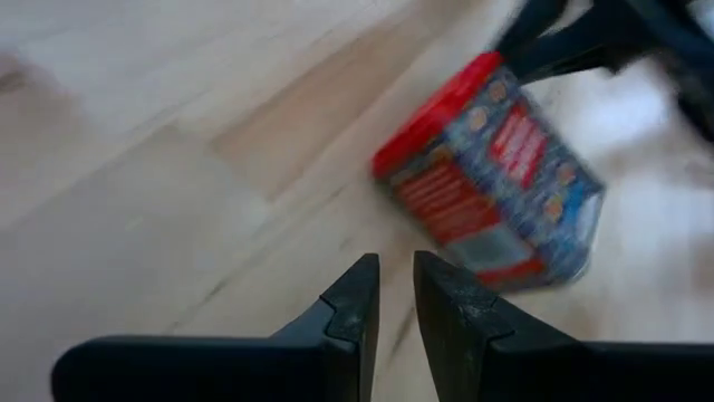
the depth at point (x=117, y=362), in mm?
35 millimetres
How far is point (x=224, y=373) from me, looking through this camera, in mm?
35 millimetres
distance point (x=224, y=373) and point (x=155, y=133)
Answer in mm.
110 millimetres
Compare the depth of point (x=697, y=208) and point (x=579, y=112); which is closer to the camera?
point (x=579, y=112)
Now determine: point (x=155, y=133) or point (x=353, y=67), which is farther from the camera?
point (x=353, y=67)
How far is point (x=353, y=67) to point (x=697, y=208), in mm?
371 millimetres
